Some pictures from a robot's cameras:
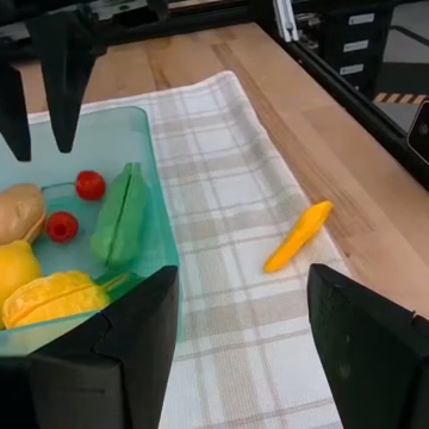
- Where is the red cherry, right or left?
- Left.
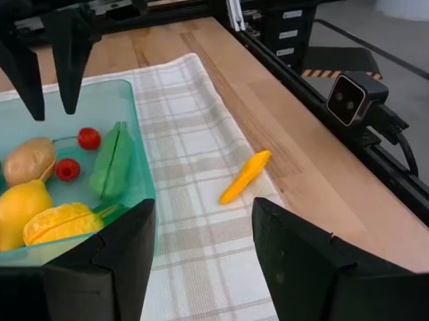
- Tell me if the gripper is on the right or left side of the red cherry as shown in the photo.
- Right.
